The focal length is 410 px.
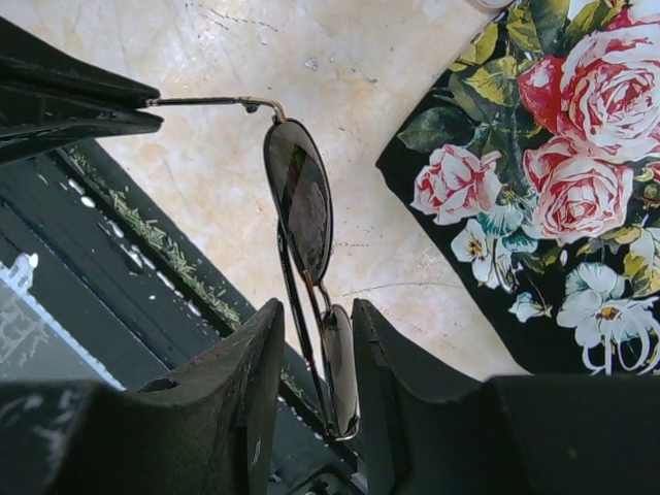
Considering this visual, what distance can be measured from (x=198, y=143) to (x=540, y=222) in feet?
0.812

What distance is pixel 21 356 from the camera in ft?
1.277

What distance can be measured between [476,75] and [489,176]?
0.203 feet

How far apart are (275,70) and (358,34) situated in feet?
0.200

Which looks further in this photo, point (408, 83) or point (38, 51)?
point (408, 83)

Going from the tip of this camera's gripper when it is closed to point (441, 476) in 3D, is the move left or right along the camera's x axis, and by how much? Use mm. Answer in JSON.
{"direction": "right", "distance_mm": 18}

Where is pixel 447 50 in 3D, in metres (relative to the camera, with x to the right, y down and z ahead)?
(0.076, -0.130, 0.259)

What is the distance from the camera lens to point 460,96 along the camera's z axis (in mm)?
248

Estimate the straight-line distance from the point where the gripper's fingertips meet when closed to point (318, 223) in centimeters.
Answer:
3.1

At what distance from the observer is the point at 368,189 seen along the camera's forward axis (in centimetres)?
29.3

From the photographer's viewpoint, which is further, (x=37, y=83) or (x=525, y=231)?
(x=525, y=231)

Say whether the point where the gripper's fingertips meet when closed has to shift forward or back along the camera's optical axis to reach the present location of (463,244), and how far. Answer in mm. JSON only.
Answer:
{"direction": "forward", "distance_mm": 119}

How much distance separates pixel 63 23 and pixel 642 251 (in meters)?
0.434

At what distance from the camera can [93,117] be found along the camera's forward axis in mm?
136

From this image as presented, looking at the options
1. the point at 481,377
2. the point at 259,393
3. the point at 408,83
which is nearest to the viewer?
the point at 259,393

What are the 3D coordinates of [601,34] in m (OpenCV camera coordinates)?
(0.148, -0.118, 0.218)

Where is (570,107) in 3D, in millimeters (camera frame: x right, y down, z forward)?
(141, -84, 234)

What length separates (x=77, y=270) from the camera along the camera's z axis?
35.2 centimetres

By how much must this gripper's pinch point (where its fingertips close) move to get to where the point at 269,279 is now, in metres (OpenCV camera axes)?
(-0.045, 0.003, 0.178)

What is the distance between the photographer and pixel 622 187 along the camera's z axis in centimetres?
24.2

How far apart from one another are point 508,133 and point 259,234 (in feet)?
0.621

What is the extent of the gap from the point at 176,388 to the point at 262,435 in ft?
0.111

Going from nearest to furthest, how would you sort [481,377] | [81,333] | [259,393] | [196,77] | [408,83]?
[259,393], [408,83], [196,77], [481,377], [81,333]

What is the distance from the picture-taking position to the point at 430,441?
53 millimetres

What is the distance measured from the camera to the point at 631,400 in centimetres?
3.3

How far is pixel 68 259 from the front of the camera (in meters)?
0.351

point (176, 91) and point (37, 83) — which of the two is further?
point (176, 91)
